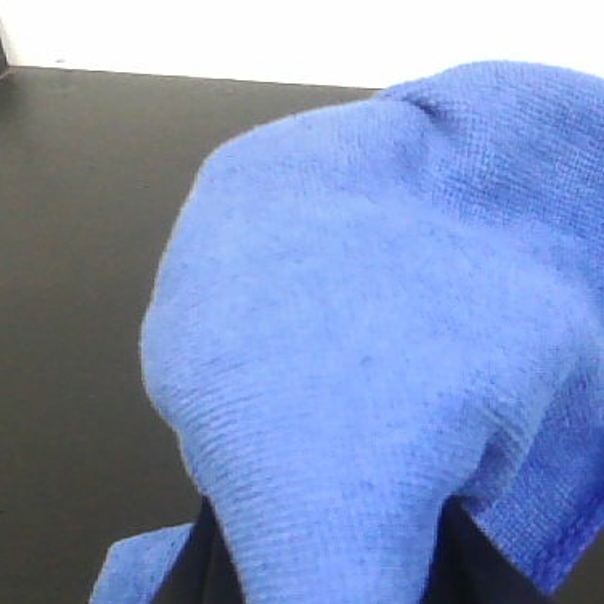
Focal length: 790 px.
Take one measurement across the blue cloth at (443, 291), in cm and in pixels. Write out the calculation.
Real size ≈ 8.8 cm
Edge pixels: (363, 101), (563, 577)
Size in the image = √((563 - 363)² + (577 - 101)²) = 516 px
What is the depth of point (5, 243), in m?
0.614
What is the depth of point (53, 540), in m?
0.419
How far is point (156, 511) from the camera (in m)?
0.434
